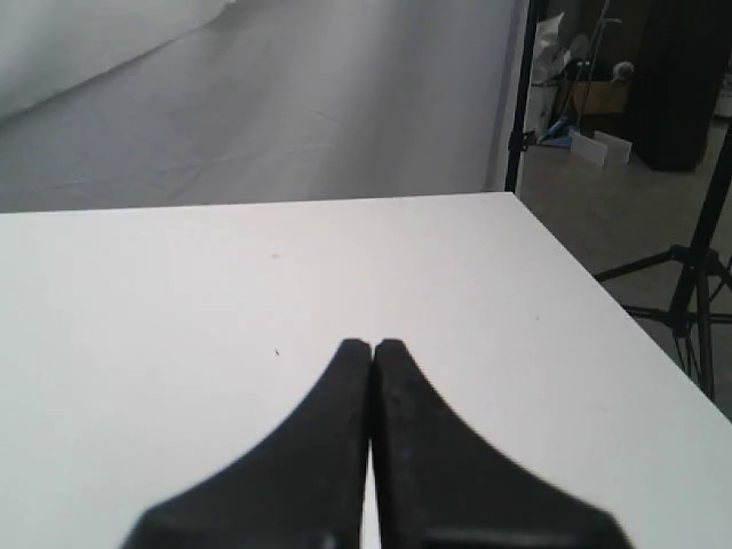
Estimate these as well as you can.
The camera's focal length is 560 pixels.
the spot at column 663, row 475 depth from viewpoint (mm)	340
farther item, the spot at column 47, row 104 vs the spot at column 227, row 253	spot at column 47, row 104
point-to-point distance the spot at column 86, row 435–the spot at column 45, row 102 (mm)	873
foreground pick, the spot at column 45, row 102 vs the spot at column 86, row 435	spot at column 86, row 435
the spot at column 663, row 475 → the spot at column 47, row 104 length (mm)	1101
the spot at column 281, row 173 depth value (mm)	1188
the spot at column 581, row 341 camera distance (mm)	453
